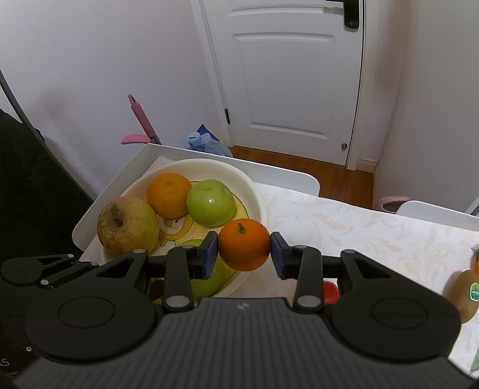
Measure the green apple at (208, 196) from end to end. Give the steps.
Real size ≈ 5.1 cm
Edges: (203, 180), (217, 226)
Size in the image = √((217 − 203)² + (226 − 180)²) = 48 px
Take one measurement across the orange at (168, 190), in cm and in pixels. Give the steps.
Real size ≈ 5.5 cm
Edges: (164, 218), (171, 173)
Size in the image = √((171 − 164)² + (218 − 173)²) = 46 px
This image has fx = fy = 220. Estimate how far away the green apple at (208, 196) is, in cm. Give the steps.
Distance from the camera = focal length × real size ÷ size in the image = 220 × 5.1 ÷ 48 = 23.4 cm
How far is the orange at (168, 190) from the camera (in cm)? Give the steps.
Distance from the camera = focal length × real size ÷ size in the image = 220 × 5.5 ÷ 46 = 26.3 cm
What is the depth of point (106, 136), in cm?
70.6
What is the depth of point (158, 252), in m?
0.242
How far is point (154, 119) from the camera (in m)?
0.914
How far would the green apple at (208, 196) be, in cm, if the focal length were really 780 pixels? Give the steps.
Distance from the camera = focal length × real size ÷ size in the image = 780 × 5.1 ÷ 48 = 82.9 cm
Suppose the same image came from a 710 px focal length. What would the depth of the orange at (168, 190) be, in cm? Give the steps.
Distance from the camera = focal length × real size ÷ size in the image = 710 × 5.5 ÷ 46 = 84.9 cm
